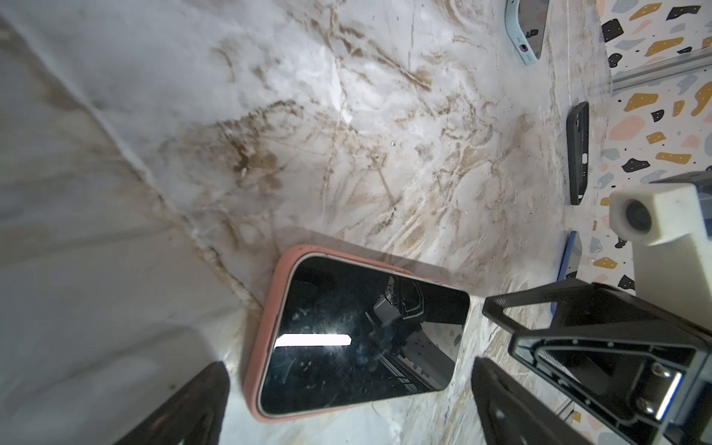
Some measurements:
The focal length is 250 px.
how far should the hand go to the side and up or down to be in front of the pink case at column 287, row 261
2.6 cm left, then 2.9 cm up
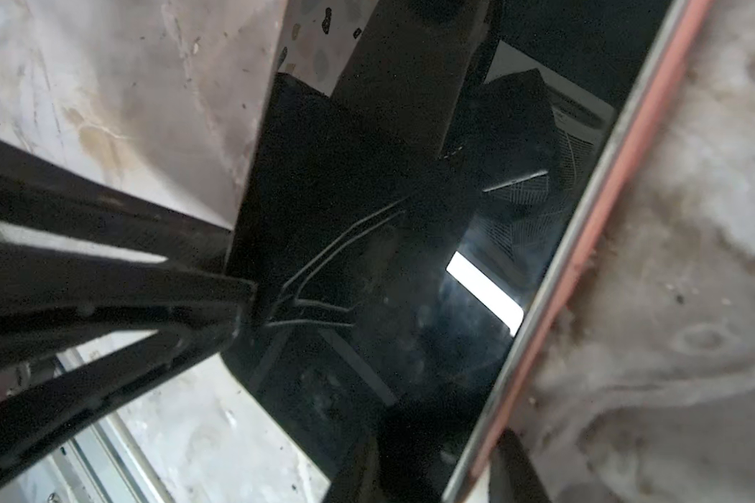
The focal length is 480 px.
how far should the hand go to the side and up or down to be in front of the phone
0.3 cm right, then 5.2 cm up
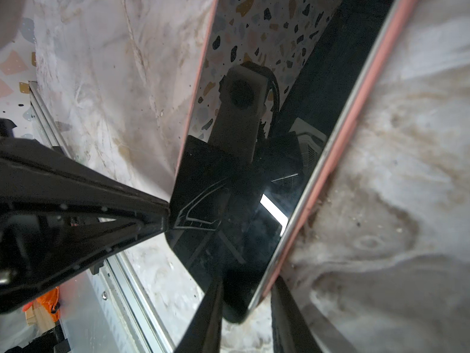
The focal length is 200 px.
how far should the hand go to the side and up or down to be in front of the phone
0.4 cm right, then 4.9 cm up
